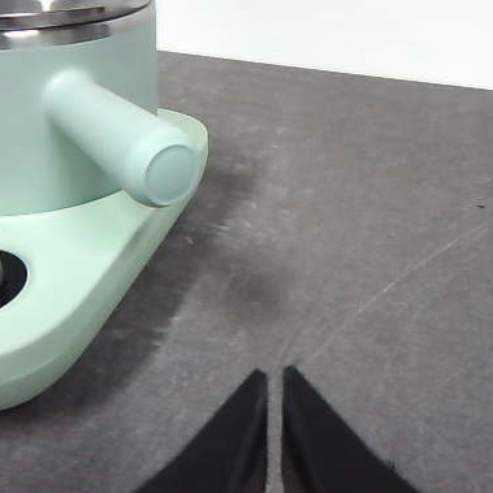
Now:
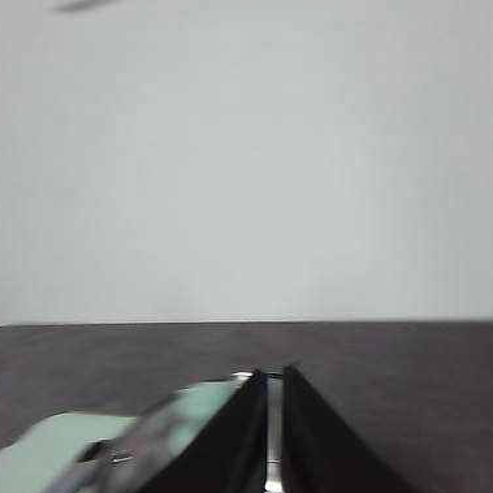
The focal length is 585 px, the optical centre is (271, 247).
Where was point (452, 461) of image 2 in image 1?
[251, 148]
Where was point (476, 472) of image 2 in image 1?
[273, 157]
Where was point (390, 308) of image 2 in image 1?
[214, 41]
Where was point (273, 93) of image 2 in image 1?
out of view
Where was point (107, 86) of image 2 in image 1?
out of view
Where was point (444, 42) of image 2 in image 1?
out of view
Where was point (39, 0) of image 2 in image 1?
out of view
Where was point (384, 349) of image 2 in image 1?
[200, 72]
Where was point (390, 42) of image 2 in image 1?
out of view
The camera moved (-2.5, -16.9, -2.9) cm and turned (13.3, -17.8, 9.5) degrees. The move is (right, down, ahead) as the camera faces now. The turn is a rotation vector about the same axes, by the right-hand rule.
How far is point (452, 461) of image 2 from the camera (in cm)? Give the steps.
In image 1: (251, 148)
Lens distortion: small
With the camera's turn undone = (251, 148) rotated by (-13.3, 17.8, -9.5) degrees = (431, 273)
Parallax in y = 273 − 461 = -188 px
Pixels from centre = 273 − 247 = 26 px
Depth = (focal length × move down − pixels from centre × move ahead) / parallax = (585 × (-16.9) − 26 × (-2.9)) / (-188) = (-9886.5 − (-75.4)) / (-188) = -9811.1 / (-188) = 52.2 cm
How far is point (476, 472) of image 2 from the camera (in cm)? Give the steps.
In image 1: (273, 157)
Lens distortion: small
With the camera's turn undone = (273, 157) rotated by (-13.3, 17.8, -9.5) degrees = (456, 278)
Parallax in y = 278 − 472 = -194 px
Pixels from centre = 278 − 247 = 31 px
Depth = (focal length × move down − pixels from centre × move ahead) / parallax = (585 × (-16.9) − 31 × (-2.9)) / (-194) = (-9886.5 − (-89.9)) / (-194) = -9796.6 / (-194) = 50.5 cm
